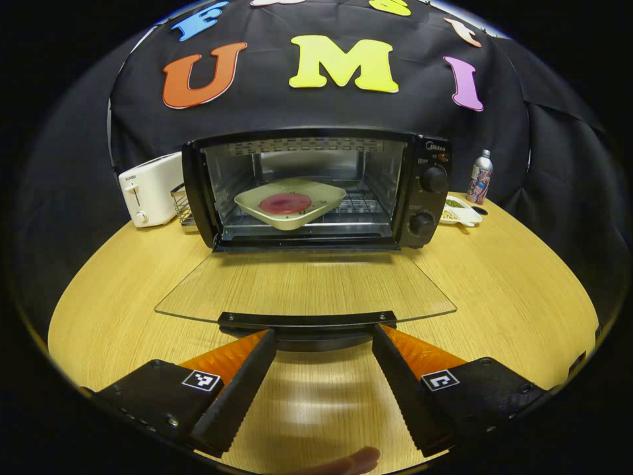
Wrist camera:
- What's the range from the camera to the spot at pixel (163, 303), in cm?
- about 20.5 cm
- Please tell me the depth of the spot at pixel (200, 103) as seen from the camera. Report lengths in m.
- about 0.432 m
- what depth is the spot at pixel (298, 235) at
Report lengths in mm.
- about 278 mm
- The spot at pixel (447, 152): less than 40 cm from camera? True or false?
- true
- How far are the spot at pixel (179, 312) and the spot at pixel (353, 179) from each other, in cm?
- about 41.8 cm
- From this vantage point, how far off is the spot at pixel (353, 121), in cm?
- about 51.2 cm
